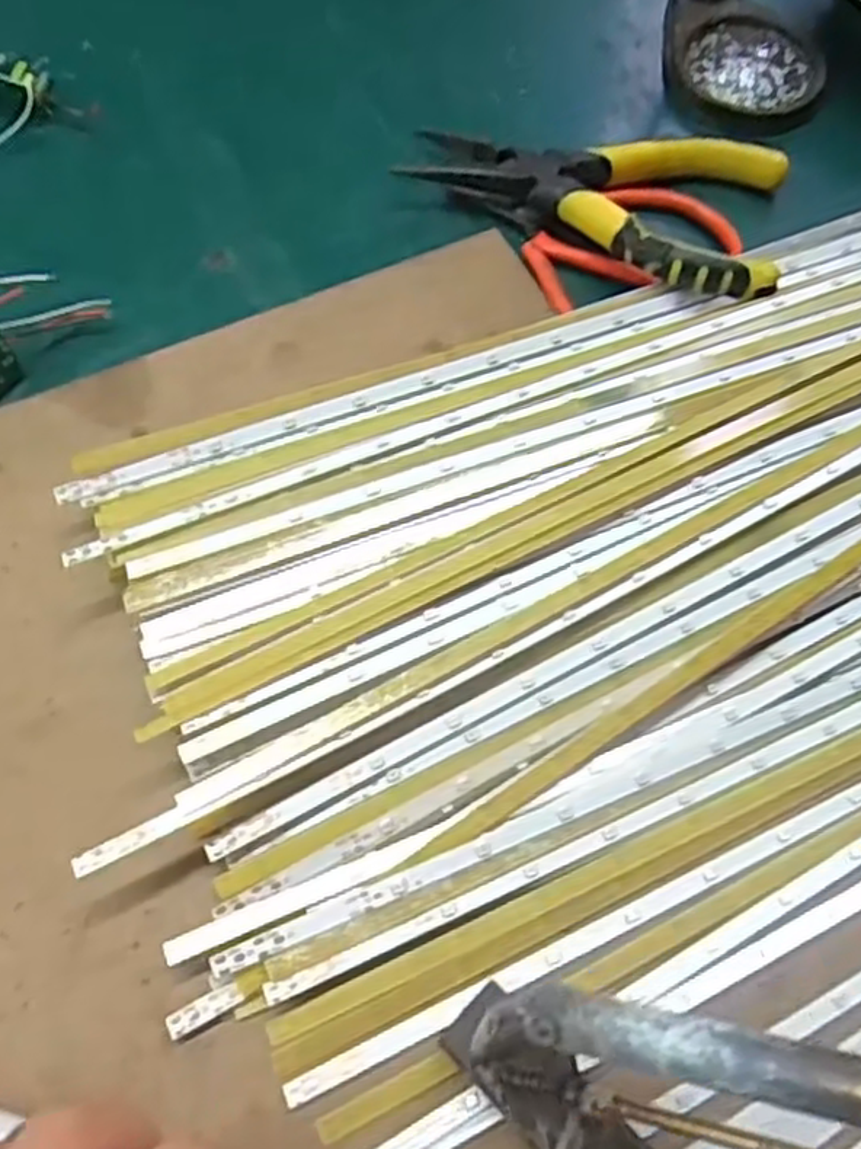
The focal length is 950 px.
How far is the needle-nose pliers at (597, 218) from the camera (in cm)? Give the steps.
Edges: (421, 134), (789, 171)
Actual size across the view ≈ 14.4 cm
Size in pixels = √((789 − 421)² + (171 − 134)²) = 370 px
Depth = focal length × actual size ÷ size in pixels = 950 × 14.4 ÷ 370 = 37.0 cm
